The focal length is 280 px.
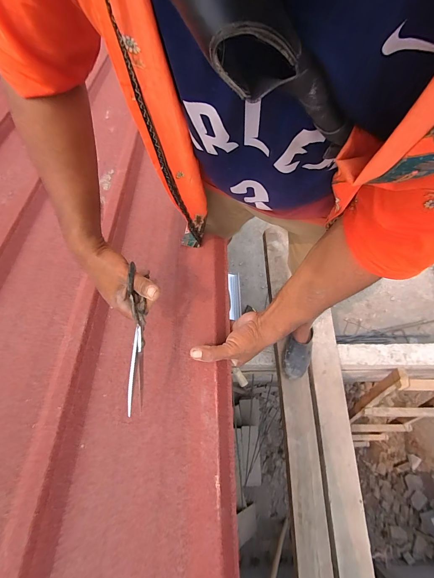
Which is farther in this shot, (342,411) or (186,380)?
(342,411)

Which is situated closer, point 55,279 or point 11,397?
point 11,397

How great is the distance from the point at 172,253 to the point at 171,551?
0.53 meters

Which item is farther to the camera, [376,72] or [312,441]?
[312,441]

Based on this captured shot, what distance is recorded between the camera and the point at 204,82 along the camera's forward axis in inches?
8.64

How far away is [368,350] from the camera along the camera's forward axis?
123.4cm

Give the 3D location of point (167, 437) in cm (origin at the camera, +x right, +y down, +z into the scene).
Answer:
(-7.9, 23.6, 44.9)

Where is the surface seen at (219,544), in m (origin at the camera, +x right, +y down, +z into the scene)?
(0.003, 0.320, 0.354)

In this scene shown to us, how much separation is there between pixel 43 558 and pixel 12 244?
60.9cm

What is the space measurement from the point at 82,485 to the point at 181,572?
0.18 meters

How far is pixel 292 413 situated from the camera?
3.559 ft

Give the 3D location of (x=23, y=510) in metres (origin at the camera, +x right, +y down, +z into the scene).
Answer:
(-0.266, 0.305, 0.390)

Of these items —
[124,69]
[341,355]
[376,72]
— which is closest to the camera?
[376,72]

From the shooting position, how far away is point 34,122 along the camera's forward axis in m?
0.36

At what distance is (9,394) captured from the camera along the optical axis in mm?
498

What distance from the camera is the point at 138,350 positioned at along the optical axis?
1.428ft

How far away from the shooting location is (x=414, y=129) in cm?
15.6

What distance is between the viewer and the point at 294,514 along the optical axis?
1006 millimetres

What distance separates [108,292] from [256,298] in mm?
1420

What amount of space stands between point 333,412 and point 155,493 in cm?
90.9

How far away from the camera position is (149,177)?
84.1 cm

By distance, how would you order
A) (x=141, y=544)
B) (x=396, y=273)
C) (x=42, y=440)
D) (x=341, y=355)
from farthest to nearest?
1. (x=341, y=355)
2. (x=42, y=440)
3. (x=141, y=544)
4. (x=396, y=273)

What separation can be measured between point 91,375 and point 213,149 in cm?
43.1
